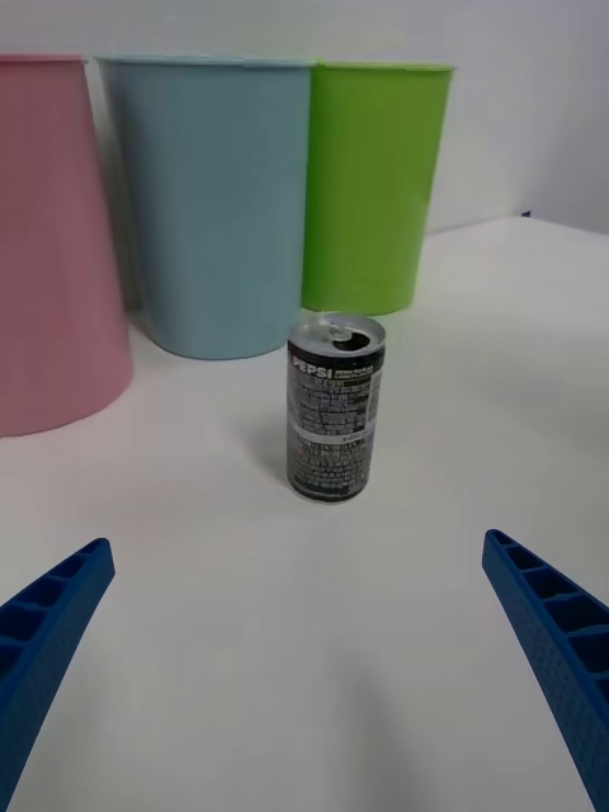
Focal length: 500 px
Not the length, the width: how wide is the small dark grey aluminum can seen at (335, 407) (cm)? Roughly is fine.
5
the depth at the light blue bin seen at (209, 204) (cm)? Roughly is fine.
37
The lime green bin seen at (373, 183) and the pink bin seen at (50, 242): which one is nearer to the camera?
pink bin
